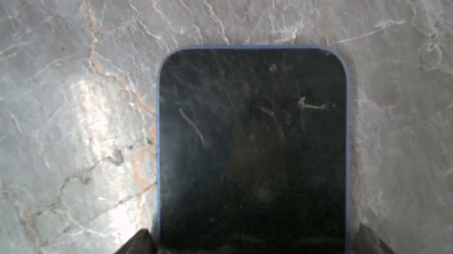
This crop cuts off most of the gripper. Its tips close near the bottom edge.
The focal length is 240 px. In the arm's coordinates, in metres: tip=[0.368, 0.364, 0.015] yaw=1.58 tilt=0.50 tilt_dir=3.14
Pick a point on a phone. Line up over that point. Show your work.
Phone: at (251, 232)
Where the gripper would land: (249, 243)
Error right in the picture ≈ 0.000 m
Error up in the picture ≈ 0.005 m
Picture right, in the arm's axes = (cos(yaw), sin(yaw)) = (cos(1.58), sin(1.58)) = (-0.009, 1.000)
Picture up, in the arm's axes = (-sin(yaw), cos(yaw)) = (-1.000, -0.009)
Move = error right · picture right + error up · picture up = 0.000 · (-0.009, 1.000) + 0.005 · (-1.000, -0.009) = (-0.005, 0.000) m
Goal = tip + move = (0.368, 0.364) + (-0.005, 0.000) = (0.363, 0.364) m
Length of the move = √((-0.005)² + 0.000²) = 0.005 m
Lined up already (within 0.02 m)? 0.005 < 0.02, so yes
